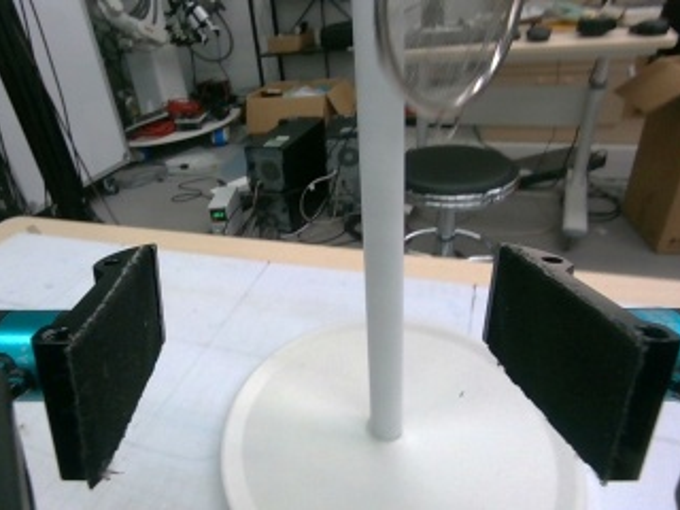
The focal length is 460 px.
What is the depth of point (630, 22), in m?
1.262
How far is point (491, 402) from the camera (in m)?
0.287
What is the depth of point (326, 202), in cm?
187.2
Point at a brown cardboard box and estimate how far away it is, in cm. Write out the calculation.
Location: (674, 211)
Endpoints: (672, 58), (672, 251)
Size in the image = 251 - 58 = 193 px
Actual size ≈ 57.2 cm
Distance = focal length × actual size / size in the image = 460 × 57.2 / 193 = 136.3 cm
